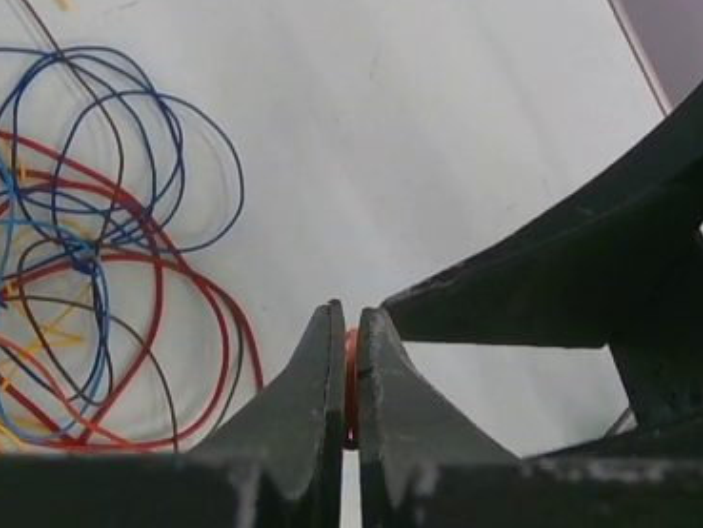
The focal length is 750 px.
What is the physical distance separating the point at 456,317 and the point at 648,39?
1.851 feet

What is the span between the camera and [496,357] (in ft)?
1.586

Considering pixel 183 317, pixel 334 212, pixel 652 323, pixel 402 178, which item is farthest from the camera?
pixel 402 178

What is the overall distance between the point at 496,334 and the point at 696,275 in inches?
2.29

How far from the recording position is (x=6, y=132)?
1.105 ft

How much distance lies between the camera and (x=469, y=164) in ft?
1.614

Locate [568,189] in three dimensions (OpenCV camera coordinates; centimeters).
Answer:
(15.9, -5.4, 54.0)

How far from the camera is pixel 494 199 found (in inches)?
19.72

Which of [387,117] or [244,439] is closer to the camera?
[244,439]

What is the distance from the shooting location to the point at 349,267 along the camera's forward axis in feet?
1.421

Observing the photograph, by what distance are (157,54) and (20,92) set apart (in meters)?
0.074

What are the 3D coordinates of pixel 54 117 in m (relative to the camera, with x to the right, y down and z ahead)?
(-0.143, -0.071, 0.355)

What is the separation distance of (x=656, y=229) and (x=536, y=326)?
0.046 m

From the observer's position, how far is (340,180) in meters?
0.437

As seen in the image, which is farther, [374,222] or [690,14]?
[690,14]

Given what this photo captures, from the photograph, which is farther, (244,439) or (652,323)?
(652,323)

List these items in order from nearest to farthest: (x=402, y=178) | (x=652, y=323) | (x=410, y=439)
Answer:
(x=410, y=439) → (x=652, y=323) → (x=402, y=178)

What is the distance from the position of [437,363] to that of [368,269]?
74 millimetres

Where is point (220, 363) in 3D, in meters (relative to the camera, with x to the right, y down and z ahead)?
(-0.067, 0.051, 0.386)

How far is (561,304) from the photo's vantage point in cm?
21.5

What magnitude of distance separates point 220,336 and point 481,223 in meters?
0.197

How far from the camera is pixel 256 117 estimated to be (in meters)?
0.413

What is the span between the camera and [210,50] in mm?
403
